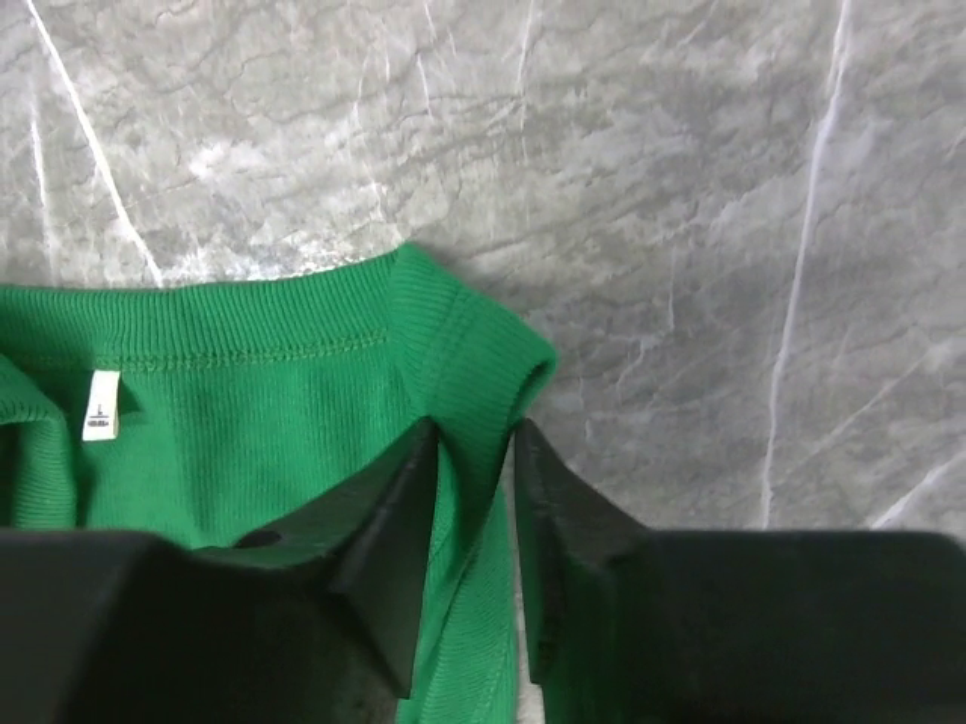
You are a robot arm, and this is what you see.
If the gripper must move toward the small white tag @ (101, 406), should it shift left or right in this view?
left
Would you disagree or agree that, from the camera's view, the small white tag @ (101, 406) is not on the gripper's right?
agree
